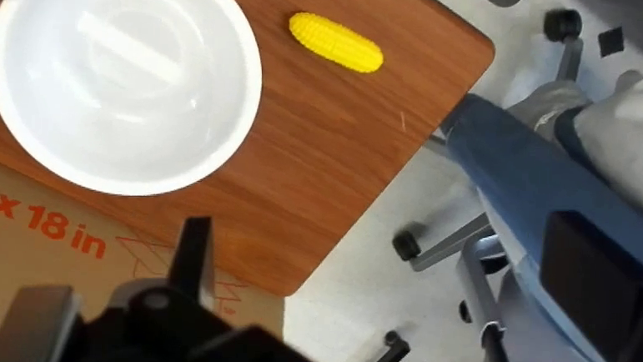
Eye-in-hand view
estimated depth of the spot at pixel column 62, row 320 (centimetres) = 10
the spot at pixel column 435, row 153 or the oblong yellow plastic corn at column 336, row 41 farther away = spot at pixel column 435, row 153
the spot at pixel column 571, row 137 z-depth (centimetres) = 109
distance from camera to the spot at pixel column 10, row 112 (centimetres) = 45
